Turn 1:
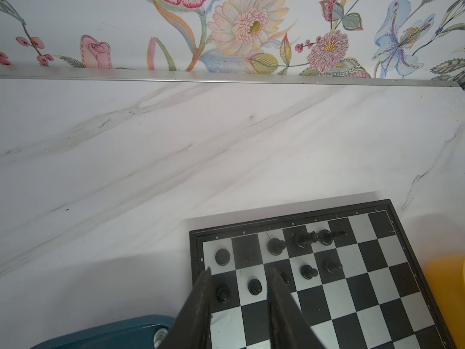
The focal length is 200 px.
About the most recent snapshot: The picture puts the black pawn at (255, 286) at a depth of 23.3 centimeters.
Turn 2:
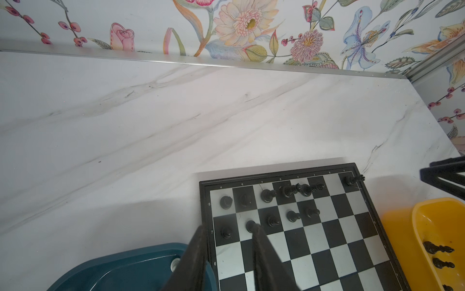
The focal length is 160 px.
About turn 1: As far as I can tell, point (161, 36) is 34.1 centimeters from the camera.
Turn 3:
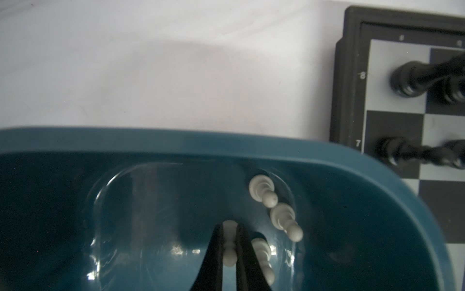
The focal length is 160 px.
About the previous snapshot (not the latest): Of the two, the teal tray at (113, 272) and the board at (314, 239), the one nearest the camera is the teal tray.
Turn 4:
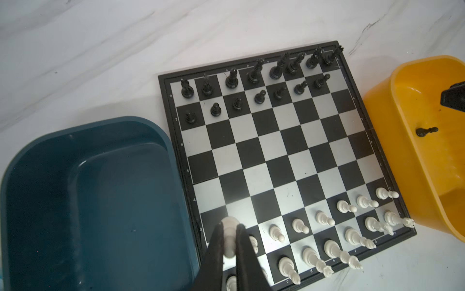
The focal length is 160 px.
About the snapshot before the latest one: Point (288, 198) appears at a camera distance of 10.5 centimeters.
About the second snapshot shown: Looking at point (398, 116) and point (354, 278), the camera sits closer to point (354, 278).
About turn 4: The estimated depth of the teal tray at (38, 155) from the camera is 17.8 centimeters.
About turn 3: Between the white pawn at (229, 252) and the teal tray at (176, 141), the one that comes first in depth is the teal tray.
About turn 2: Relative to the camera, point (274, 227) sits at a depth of 25.3 centimeters.
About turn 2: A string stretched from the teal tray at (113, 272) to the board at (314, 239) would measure 28.6 centimeters.
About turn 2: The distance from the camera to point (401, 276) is 26.5 centimeters.
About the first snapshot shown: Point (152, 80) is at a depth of 35.7 centimeters.
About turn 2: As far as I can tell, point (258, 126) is 34.7 centimeters from the camera.
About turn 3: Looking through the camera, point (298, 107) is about 10.9 centimeters away.
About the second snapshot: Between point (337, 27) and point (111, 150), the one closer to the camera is point (111, 150).
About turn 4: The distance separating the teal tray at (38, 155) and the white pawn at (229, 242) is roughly 23.1 centimeters.
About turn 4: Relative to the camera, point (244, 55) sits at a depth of 29.3 centimeters.
